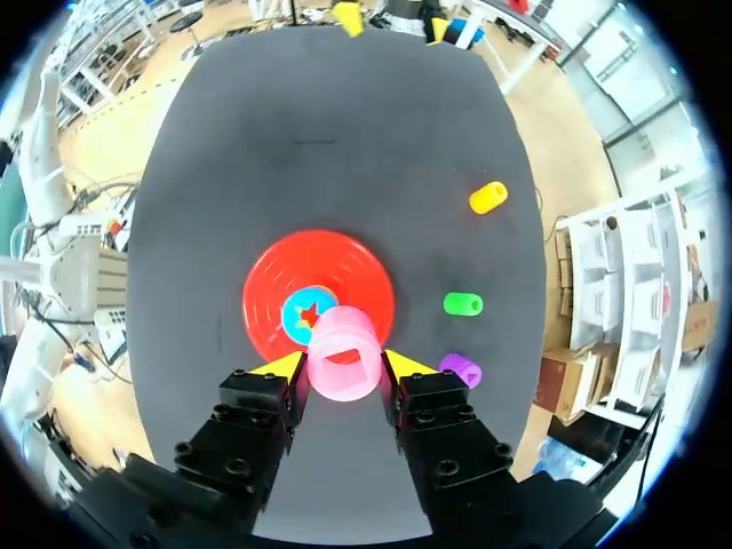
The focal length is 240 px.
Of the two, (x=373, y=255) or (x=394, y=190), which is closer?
(x=373, y=255)

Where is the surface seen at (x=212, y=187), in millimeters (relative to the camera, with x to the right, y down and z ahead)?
(-195, -112, 283)

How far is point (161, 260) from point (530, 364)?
58.3 centimetres

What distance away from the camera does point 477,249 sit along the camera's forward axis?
295 millimetres

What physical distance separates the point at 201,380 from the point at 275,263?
20.4 cm

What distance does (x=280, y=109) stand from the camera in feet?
0.98

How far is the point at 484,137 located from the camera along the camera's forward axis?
313 millimetres

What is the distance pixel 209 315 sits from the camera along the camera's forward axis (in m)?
0.27

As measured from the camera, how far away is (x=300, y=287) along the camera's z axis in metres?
0.25

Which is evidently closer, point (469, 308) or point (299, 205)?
point (469, 308)

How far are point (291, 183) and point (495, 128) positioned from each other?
1.168 ft

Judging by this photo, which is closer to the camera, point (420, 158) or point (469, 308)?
point (469, 308)

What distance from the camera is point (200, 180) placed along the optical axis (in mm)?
283

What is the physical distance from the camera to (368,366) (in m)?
0.10

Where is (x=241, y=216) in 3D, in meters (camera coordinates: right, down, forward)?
(-0.142, -0.065, 0.283)

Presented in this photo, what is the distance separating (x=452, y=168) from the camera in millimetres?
303

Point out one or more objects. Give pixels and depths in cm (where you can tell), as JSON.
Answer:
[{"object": "orange cylinder", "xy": [490, 198], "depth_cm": 27.1}, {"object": "blue cylinder", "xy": [304, 309], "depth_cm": 24.6}, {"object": "pink cylinder", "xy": [341, 356]}, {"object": "green cylinder", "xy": [463, 304], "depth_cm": 24.8}, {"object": "purple cylinder", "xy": [458, 367]}]

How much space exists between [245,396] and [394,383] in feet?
0.18
